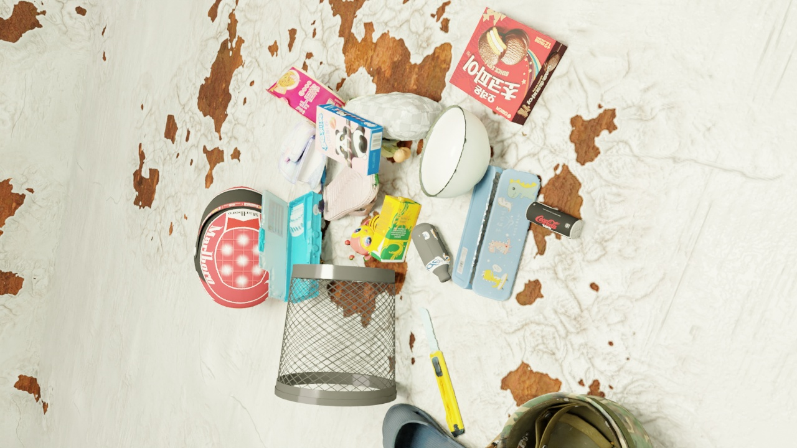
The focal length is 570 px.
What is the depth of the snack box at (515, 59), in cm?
91.4
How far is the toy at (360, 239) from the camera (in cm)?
111.2
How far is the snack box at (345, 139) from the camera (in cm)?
102.8
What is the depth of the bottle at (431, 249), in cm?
99.4
